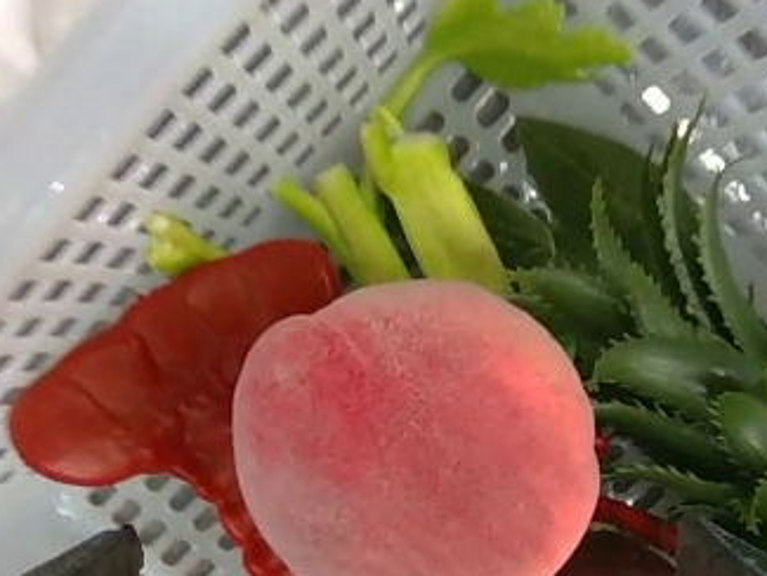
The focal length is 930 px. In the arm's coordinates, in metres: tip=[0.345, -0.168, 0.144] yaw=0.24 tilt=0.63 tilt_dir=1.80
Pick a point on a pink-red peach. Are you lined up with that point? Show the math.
Pink-red peach: at (416, 463)
Spot straight below the gripper: (406, 508)
Offset right in the picture ≈ 0.002 m
Offset up in the picture ≈ 0.008 m
Picture right, in the arm's axes = (cos(yaw), sin(yaw)) = (cos(0.24), sin(0.24)) = (0.971, 0.238)
Picture up, in the arm's axes = (-sin(yaw), cos(yaw)) = (-0.238, 0.971)
Move = offset right × picture right + offset up × picture up = 0.002 × (0.971, 0.238) + 0.008 × (-0.238, 0.971) = (0.000, 0.008) m
Target = tip + move = (0.345, -0.168) + (0.000, 0.008) = (0.345, -0.160) m
Length of the move = √(0.000² + 0.008²) = 0.008 m
Lined up (within 0.02 m)? 0.008 < 0.02, so yes
